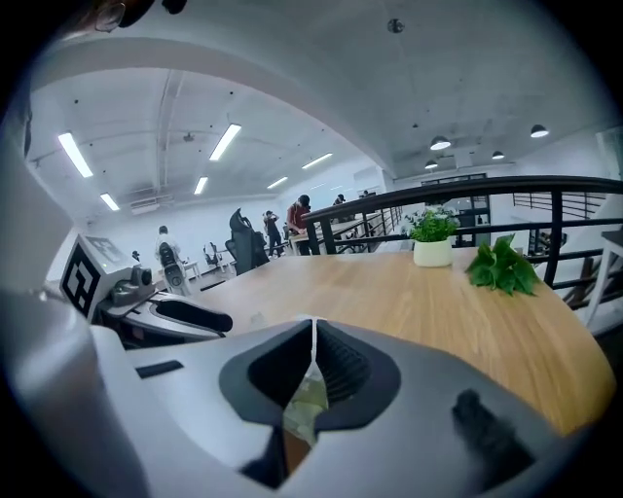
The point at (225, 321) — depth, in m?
approx. 0.16 m
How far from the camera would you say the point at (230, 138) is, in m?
approx. 2.11 m
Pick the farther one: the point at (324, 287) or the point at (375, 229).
the point at (375, 229)
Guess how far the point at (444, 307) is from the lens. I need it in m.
approx. 0.22 m
